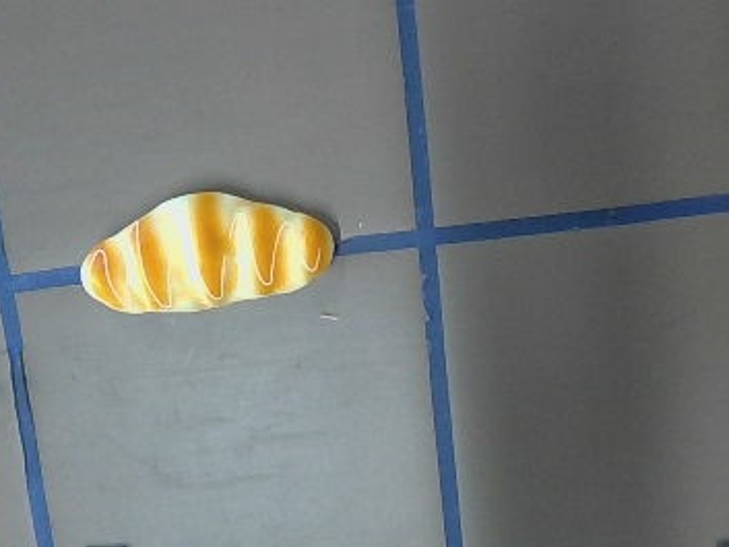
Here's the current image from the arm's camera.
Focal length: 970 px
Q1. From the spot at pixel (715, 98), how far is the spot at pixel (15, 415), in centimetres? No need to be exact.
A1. 41 centimetres.

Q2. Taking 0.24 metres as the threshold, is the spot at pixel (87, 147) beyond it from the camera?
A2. Yes.

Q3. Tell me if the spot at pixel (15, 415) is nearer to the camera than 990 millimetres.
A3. Yes.

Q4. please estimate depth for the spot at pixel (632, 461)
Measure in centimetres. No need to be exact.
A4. 53 centimetres.

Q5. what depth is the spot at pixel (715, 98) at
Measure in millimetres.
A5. 500 millimetres.

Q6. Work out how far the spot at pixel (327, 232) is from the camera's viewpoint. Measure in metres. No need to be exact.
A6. 0.51 metres.

